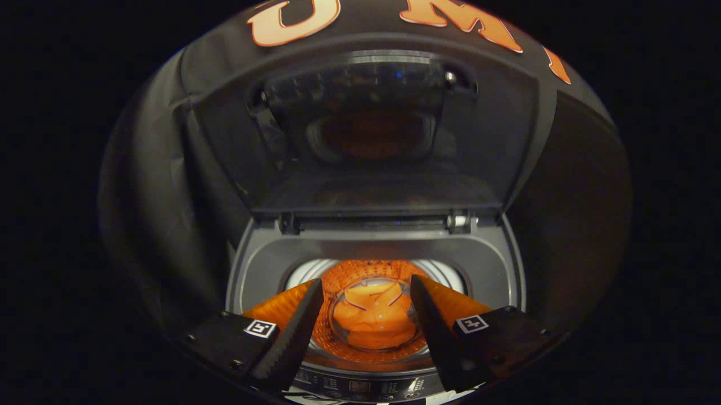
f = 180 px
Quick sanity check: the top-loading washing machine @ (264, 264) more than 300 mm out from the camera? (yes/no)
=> No
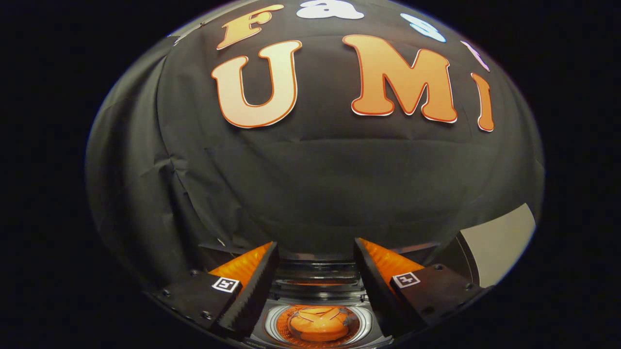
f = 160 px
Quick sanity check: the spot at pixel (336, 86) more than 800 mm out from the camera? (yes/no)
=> No
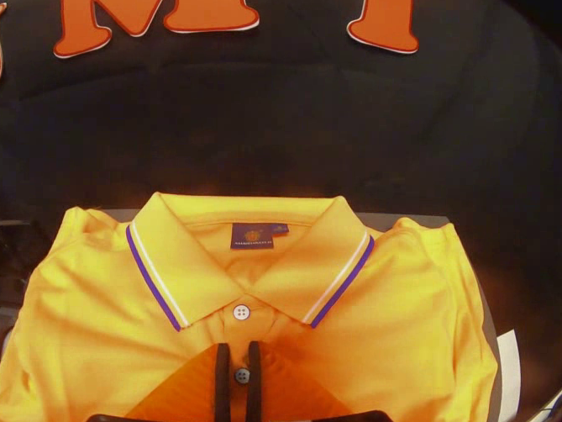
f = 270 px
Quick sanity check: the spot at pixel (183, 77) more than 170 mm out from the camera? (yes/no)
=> Yes
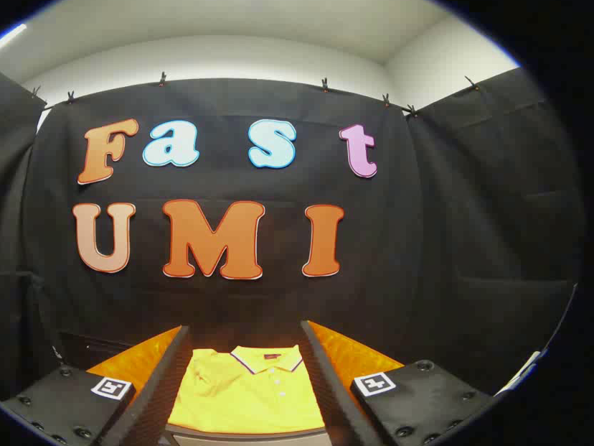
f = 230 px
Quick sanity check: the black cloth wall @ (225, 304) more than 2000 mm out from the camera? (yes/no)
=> No
